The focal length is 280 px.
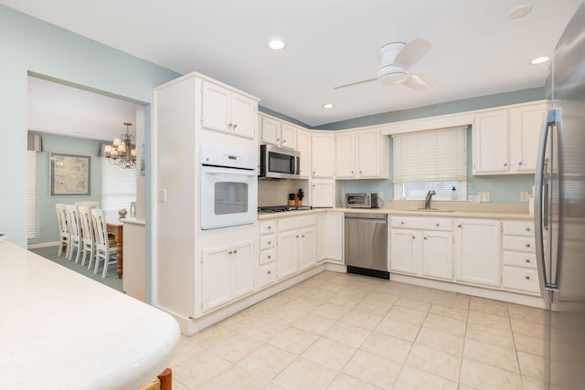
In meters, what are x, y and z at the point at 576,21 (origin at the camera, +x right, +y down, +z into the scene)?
(0.83, -0.51, 0.81)

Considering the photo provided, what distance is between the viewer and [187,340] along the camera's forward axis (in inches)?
89.4

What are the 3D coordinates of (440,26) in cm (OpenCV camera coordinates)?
(115, -131, 215)

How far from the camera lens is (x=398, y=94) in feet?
11.6

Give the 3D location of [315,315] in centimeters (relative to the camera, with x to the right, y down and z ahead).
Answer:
(23, 117, 268)

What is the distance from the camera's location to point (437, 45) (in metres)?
2.39

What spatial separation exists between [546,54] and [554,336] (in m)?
2.73

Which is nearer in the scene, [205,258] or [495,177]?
[205,258]

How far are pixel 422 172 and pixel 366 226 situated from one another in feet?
3.89

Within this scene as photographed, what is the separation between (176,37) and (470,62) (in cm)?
272

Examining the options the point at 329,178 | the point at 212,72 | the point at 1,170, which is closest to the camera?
the point at 1,170

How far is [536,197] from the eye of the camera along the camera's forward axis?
1174mm

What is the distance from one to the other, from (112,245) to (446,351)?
15.7 ft

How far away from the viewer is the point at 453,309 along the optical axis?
2830 mm

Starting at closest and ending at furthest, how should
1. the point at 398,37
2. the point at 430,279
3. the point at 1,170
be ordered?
1. the point at 1,170
2. the point at 398,37
3. the point at 430,279

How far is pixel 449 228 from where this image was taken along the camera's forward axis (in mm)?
3279

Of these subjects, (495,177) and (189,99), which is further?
(495,177)

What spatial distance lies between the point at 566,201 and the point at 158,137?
2885mm

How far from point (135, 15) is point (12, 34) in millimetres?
831

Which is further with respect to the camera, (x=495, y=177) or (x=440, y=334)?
(x=495, y=177)

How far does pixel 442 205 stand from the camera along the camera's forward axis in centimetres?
384

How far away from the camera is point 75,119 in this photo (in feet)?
15.7

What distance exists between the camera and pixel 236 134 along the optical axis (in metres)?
2.71
